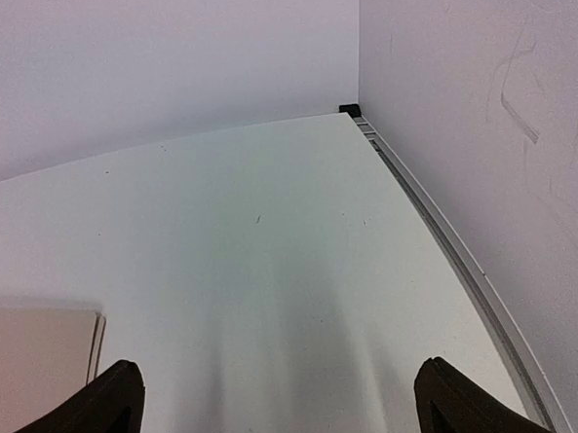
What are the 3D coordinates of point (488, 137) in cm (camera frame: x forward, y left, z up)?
(21.7, -15.1, 5.9)

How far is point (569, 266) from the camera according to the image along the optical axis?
148mm

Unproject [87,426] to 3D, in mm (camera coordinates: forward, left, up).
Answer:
(63, 51, -54)

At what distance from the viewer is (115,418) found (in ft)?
0.26

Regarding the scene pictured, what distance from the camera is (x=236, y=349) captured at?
0.643 feet

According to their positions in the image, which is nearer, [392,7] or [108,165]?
[392,7]

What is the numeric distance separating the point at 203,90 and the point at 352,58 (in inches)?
8.29

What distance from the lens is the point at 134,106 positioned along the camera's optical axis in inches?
16.30

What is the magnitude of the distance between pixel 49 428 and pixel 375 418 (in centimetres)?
15.7

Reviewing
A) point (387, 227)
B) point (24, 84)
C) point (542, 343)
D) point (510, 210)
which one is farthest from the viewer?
point (24, 84)

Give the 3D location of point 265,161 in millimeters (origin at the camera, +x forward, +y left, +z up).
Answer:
(365, 26, 61)

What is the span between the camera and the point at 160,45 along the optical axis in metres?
0.37

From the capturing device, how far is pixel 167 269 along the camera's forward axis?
0.827ft

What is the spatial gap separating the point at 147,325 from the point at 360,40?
42.5 cm

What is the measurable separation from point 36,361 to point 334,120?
1.401 ft

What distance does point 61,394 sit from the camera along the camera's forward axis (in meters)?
0.17

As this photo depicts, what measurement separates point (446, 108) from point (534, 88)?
0.356 feet

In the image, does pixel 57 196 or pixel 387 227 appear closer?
pixel 387 227

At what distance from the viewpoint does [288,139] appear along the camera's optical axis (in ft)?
1.32

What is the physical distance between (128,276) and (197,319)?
0.08m

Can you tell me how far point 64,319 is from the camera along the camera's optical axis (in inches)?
8.43

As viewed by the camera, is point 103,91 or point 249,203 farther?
point 103,91

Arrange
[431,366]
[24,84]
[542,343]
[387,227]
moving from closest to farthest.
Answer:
[431,366], [542,343], [387,227], [24,84]
